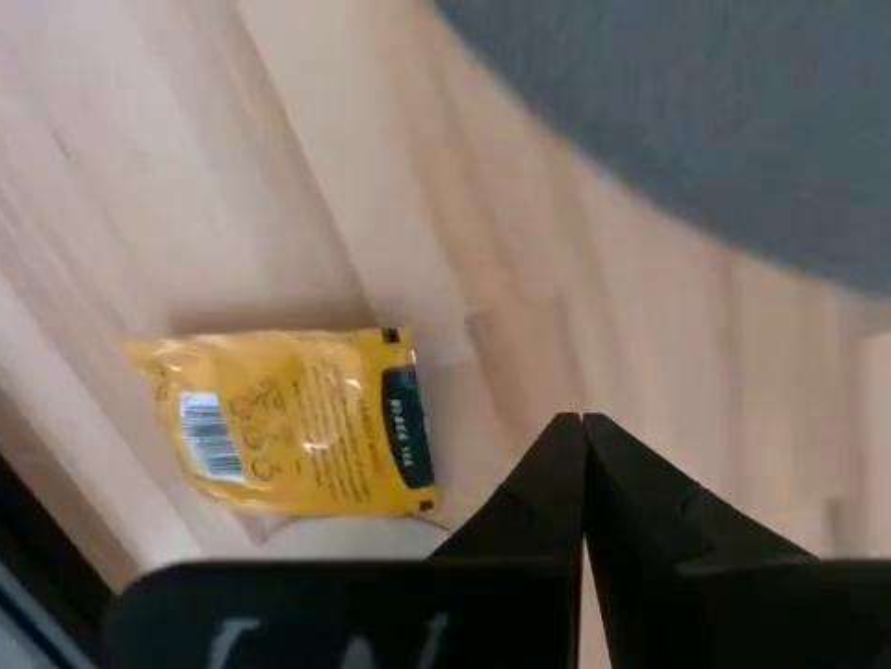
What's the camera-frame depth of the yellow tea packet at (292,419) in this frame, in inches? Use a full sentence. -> From the viewpoint of this photo, the yellow tea packet at (292,419) is 6.2 in away.
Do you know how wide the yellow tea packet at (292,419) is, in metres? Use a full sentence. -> Side to side, the width of the yellow tea packet at (292,419) is about 0.071 m.
